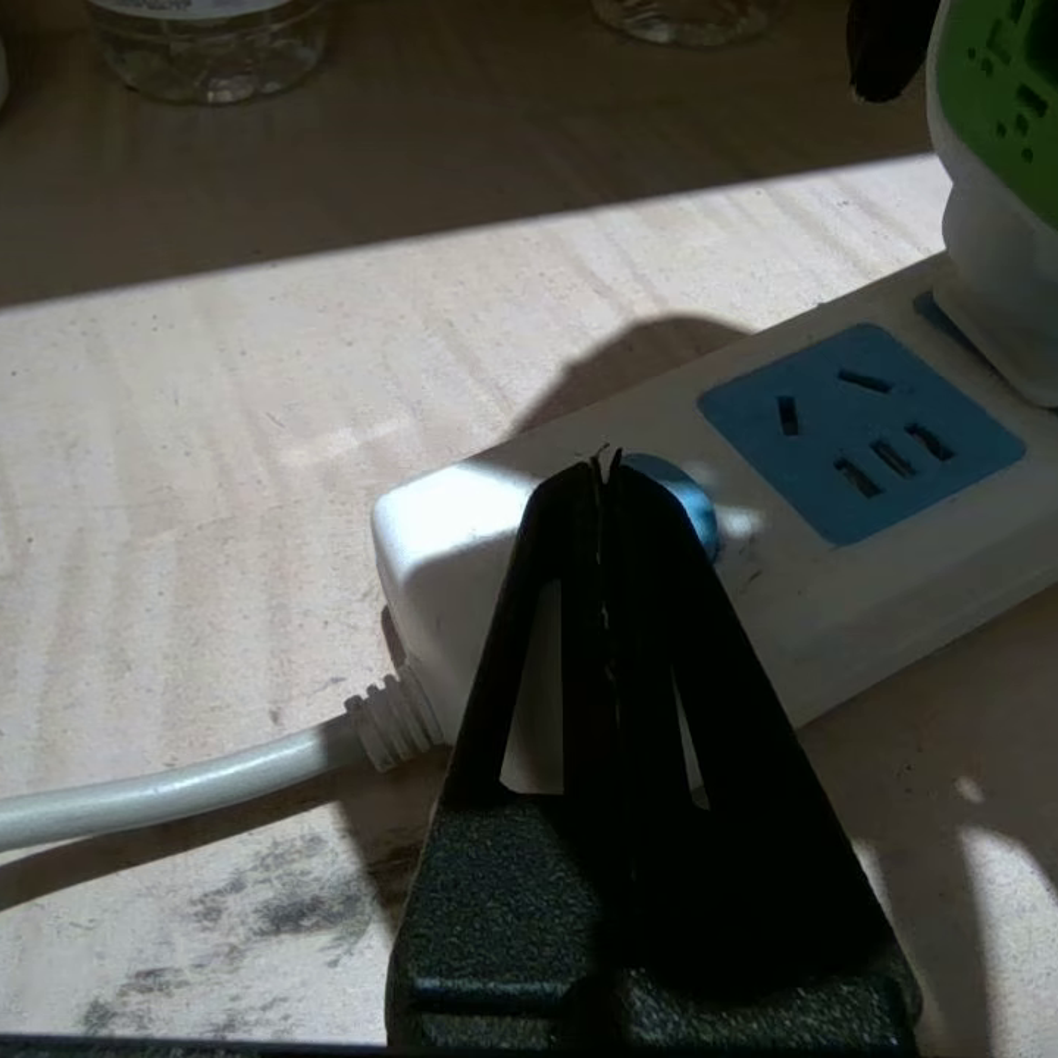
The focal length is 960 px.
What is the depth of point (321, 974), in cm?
12.0
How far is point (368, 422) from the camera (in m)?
0.176
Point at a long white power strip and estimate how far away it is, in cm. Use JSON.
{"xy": [858, 604], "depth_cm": 11.6}
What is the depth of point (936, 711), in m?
0.144
